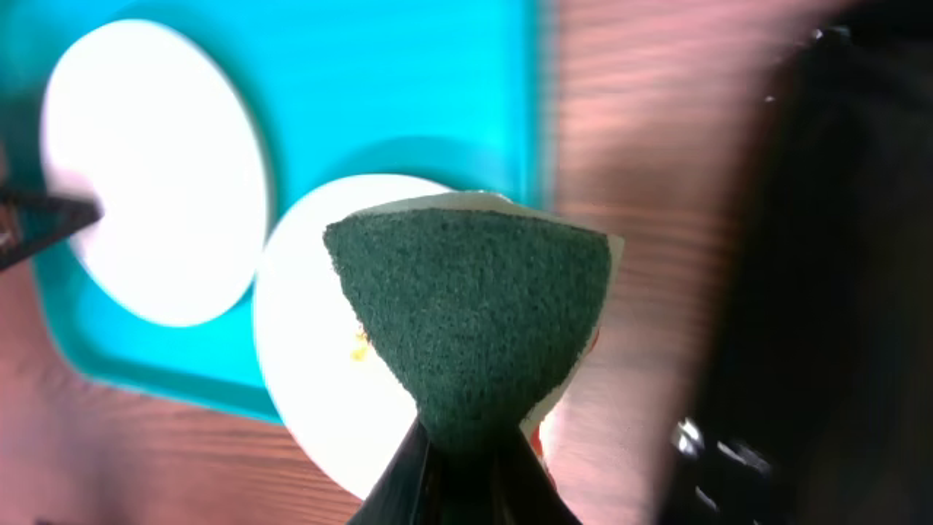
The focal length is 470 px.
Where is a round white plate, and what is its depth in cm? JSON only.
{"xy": [150, 145], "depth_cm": 30.8}
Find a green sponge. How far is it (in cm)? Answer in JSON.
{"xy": [474, 285], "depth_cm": 7.6}
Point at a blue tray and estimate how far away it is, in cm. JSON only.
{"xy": [387, 86], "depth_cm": 24.8}
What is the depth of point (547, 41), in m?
0.217
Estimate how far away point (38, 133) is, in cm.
35.4
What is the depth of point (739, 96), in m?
0.196
